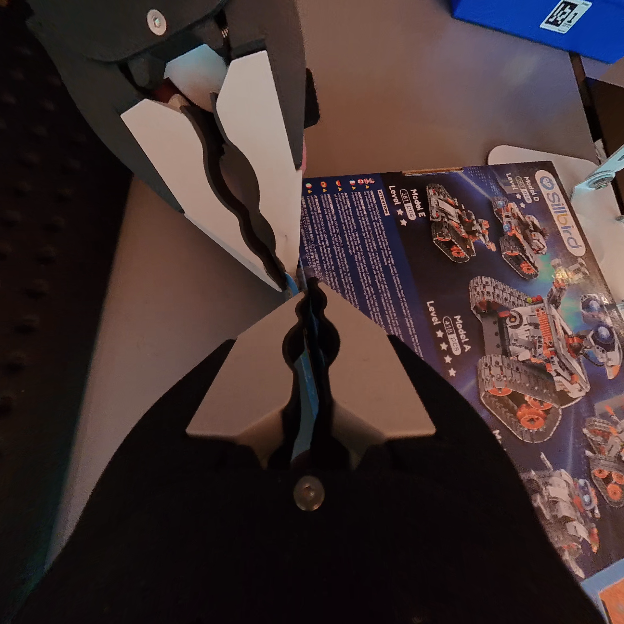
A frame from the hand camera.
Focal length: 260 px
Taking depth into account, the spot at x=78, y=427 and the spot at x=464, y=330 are 24.4 centimetres apart.
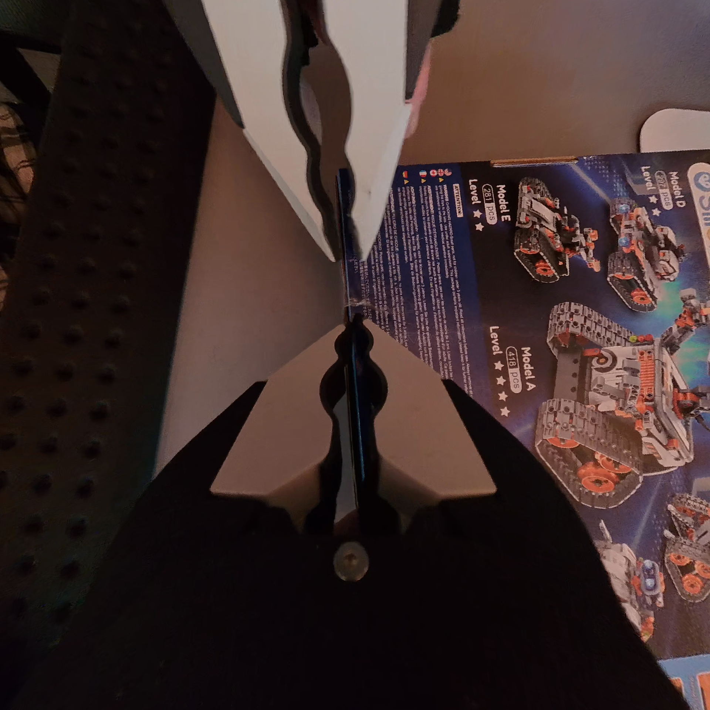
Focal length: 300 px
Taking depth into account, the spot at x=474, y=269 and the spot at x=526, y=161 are 7.1 centimetres apart.
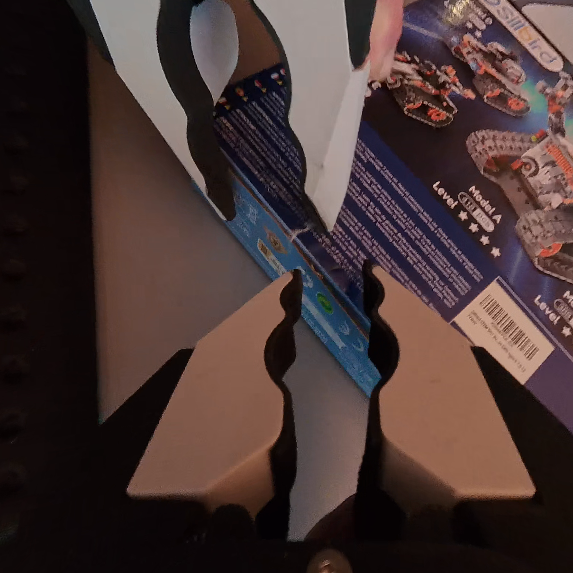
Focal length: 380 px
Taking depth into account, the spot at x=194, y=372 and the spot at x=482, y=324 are 12.8 centimetres apart.
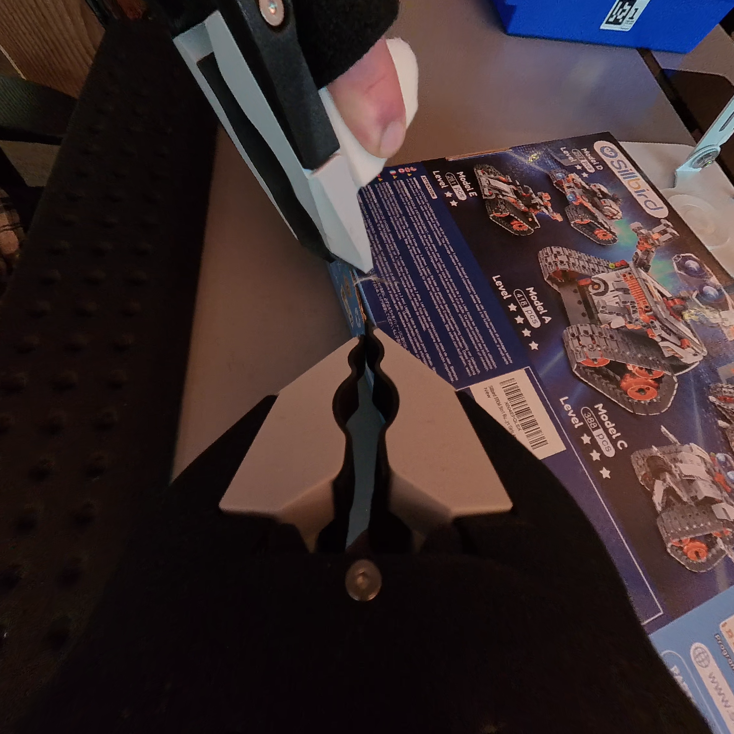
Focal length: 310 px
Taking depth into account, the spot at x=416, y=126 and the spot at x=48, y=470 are 37.5 centimetres apart.
